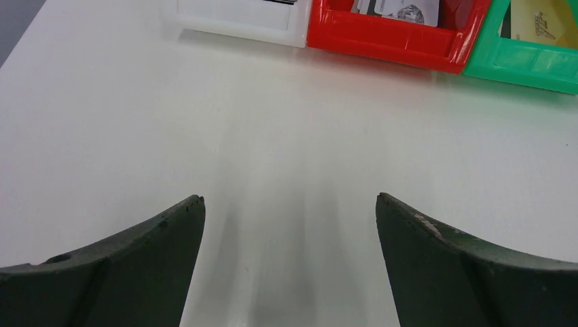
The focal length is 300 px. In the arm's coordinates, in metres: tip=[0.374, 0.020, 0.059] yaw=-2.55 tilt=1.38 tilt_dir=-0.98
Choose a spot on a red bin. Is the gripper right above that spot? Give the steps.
Red bin: at (392, 40)
Spot straight below the gripper: (291, 228)
Offset right in the picture ~ 0.078 m
Offset up in the picture ~ 0.130 m
Picture right, in the arm's axes = (cos(yaw), sin(yaw)) = (cos(-2.55), sin(-2.55)) = (-0.830, -0.558)
Picture up, in the arm's axes = (-sin(yaw), cos(yaw)) = (0.558, -0.830)
Move = offset right * picture right + offset up * picture up = 0.078 * (-0.830, -0.558) + 0.130 * (0.558, -0.830) = (0.008, -0.151) m
New position = tip + move = (0.374, 0.020) + (0.008, -0.151) = (0.382, -0.131) m
Distance to move = sqrt(0.008**2 + (-0.151)**2) = 0.151 m
Lined up (within 0.02 m)? 0.151 >= 0.02, so no
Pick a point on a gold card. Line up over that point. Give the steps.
Gold card: at (544, 25)
Spot straight below the gripper: (291, 228)
Offset right in the picture ~ 0.224 m
Offset up in the picture ~ 0.171 m
Picture right, in the arm's axes = (cos(yaw), sin(yaw)) = (cos(-2.55), sin(-2.55)) = (-0.830, -0.558)
Picture up, in the arm's axes = (-sin(yaw), cos(yaw)) = (0.558, -0.830)
Move = offset right * picture right + offset up * picture up = 0.224 * (-0.830, -0.558) + 0.171 * (0.558, -0.830) = (-0.091, -0.267) m
New position = tip + move = (0.374, 0.020) + (-0.091, -0.267) = (0.283, -0.247) m
Distance to move = sqrt((-0.091)**2 + (-0.267)**2) = 0.282 m
Lined up before the move (within 0.02 m)? 0.282 >= 0.02, so no
